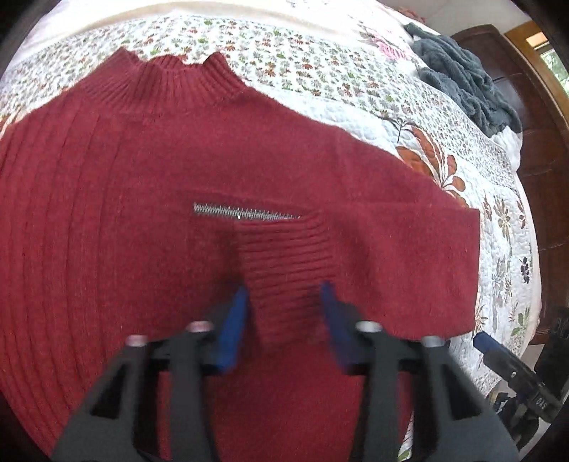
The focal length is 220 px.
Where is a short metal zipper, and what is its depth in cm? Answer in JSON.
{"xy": [200, 209], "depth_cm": 12.1}
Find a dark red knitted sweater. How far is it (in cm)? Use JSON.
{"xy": [107, 252], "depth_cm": 9.3}
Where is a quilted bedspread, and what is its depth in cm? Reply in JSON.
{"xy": [360, 84], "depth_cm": 23.2}
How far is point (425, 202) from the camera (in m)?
0.186
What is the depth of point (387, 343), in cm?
6.5
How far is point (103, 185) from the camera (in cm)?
9.8
